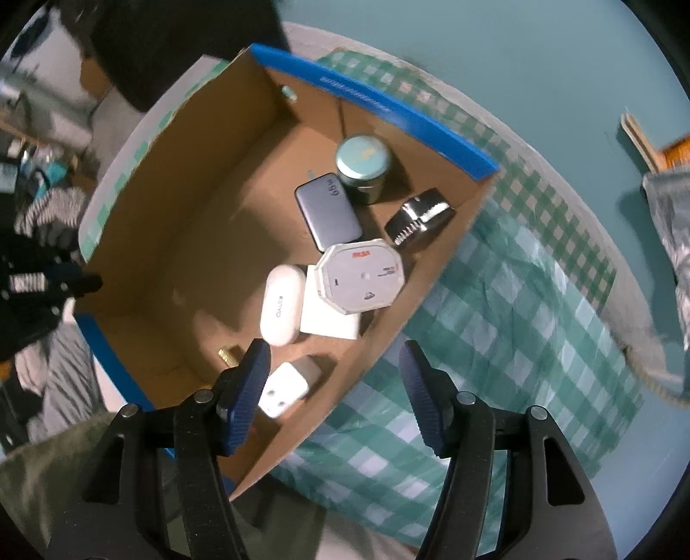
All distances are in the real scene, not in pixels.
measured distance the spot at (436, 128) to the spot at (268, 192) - 0.179 metres
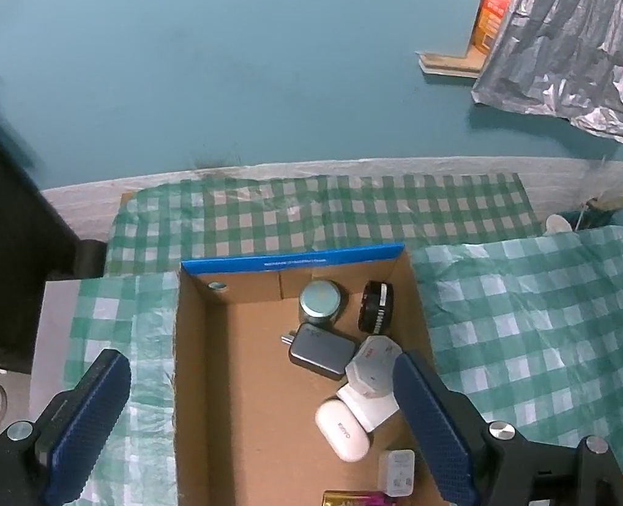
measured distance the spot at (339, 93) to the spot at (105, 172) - 0.627 metres
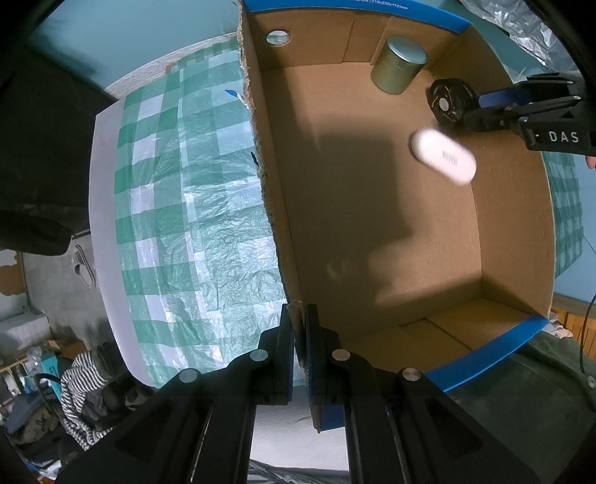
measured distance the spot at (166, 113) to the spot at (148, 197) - 0.100 metres
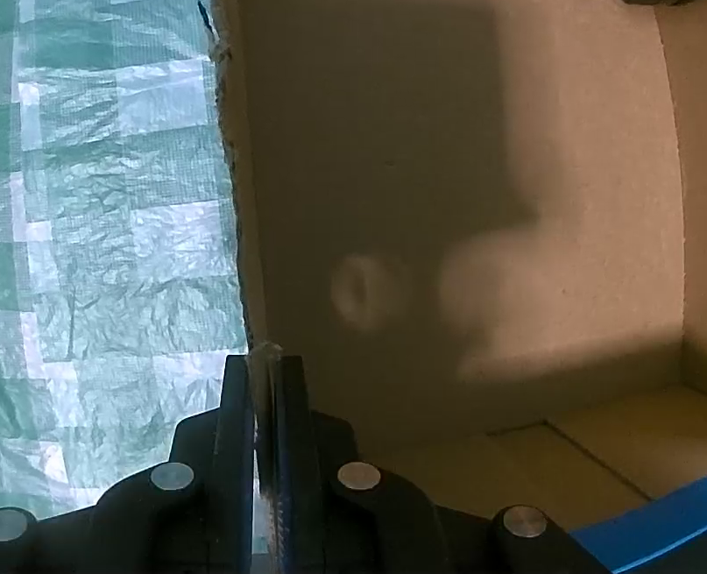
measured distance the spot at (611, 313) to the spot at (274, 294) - 0.161 metres
